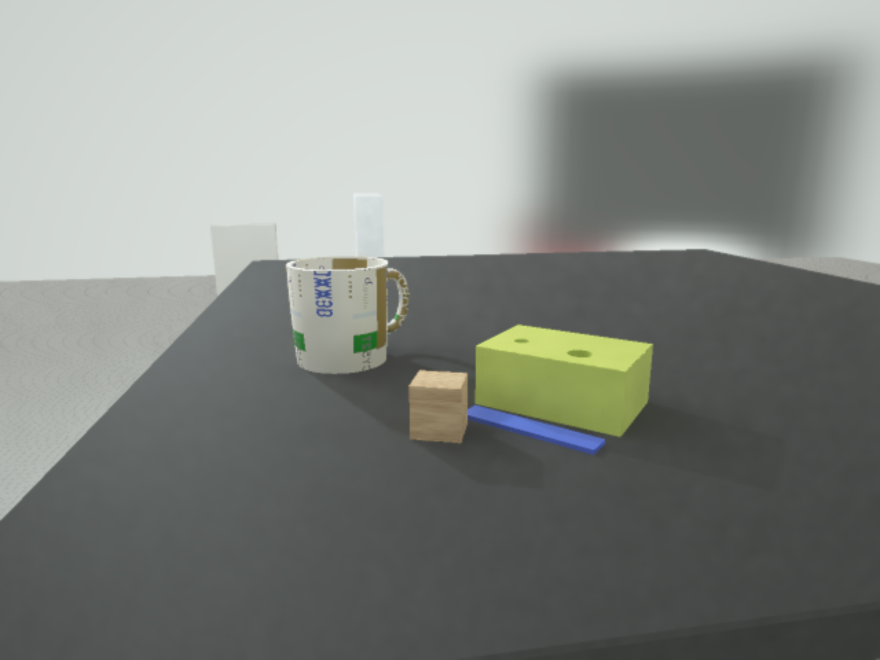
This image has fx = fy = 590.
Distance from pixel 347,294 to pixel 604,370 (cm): 22.8cm
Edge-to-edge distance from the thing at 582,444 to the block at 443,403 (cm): 0.7cm
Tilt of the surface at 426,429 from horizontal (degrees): 90 deg
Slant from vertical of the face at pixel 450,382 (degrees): 88 deg
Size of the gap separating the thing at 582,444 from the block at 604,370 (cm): 1.0cm
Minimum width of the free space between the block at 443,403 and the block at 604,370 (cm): 3.6cm
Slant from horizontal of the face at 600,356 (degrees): 1 deg
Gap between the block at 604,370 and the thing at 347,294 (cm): 11.8cm
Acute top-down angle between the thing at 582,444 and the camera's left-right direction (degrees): 36 deg
